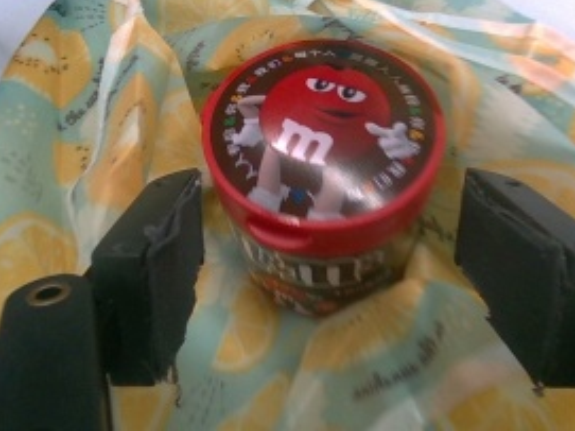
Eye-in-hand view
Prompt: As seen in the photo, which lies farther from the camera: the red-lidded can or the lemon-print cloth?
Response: the lemon-print cloth

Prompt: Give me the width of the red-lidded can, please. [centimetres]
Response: 6.0 cm

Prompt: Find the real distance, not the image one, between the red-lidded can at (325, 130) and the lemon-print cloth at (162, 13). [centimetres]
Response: 12.0 cm

